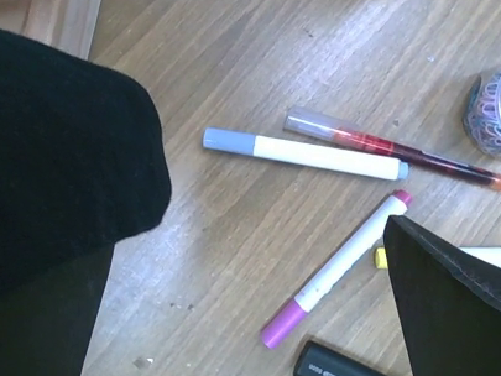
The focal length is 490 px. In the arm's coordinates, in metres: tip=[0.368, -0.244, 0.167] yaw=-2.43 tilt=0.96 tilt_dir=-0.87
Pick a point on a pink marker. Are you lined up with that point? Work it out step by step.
Pink marker: at (368, 234)
Where the gripper would land if it went straight down: (252, 217)
Error right in the picture ≈ 0.068 m
Error up in the picture ≈ -0.010 m
Picture right, in the arm's axes = (cos(yaw), sin(yaw)) = (cos(-2.43), sin(-2.43)) = (-0.757, -0.653)
Picture up, in the arm's axes = (-sin(yaw), cos(yaw)) = (0.653, -0.757)
Move = error right × picture right + error up × picture up = 0.068 × (-0.757, -0.653) + (-0.010) × (0.653, -0.757) = (-0.058, -0.037) m
Target = tip + move = (0.368, -0.244) + (-0.058, -0.037) = (0.310, -0.281) m
Distance to move = √((-0.058)² + (-0.037)²) = 0.069 m
Lined up (within 0.02 m)? 0.069 ≥ 0.02, so no
